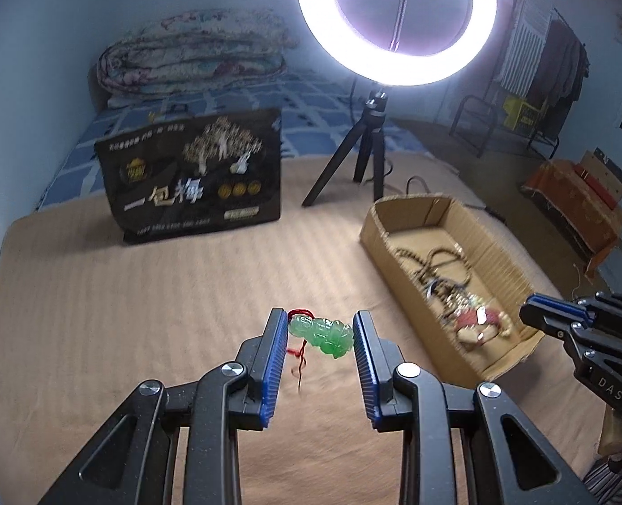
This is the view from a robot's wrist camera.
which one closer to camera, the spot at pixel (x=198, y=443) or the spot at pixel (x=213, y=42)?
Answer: spot at pixel (x=198, y=443)
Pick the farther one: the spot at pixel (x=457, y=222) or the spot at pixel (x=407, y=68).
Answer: spot at pixel (x=457, y=222)
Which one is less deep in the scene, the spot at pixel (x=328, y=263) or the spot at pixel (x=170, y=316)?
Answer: spot at pixel (x=170, y=316)
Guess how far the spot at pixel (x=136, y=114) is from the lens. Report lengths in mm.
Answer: 675
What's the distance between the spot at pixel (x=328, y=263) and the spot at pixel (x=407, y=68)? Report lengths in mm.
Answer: 276
